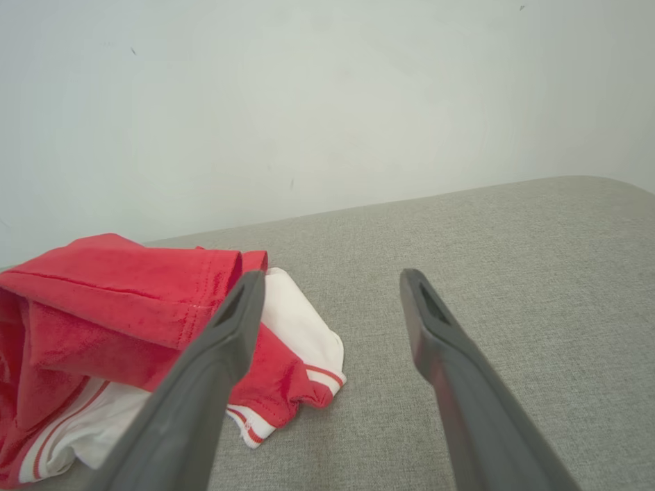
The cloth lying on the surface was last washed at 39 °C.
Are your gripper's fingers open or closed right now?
The gripper is open, with a clear gap between its two fingers.
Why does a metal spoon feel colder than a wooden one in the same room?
Metal conducts heat away from your hand faster than wood does, so it feels colder at the same temperature.
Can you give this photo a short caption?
Crumpled red and white fabric on grey surface
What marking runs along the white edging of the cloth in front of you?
Thin red stripes run along the white edging.
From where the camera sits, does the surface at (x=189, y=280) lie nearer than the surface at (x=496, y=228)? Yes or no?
Yes
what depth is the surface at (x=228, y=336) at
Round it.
~8 cm
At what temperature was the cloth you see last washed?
39 °C
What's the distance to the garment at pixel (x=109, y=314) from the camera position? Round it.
~16 cm
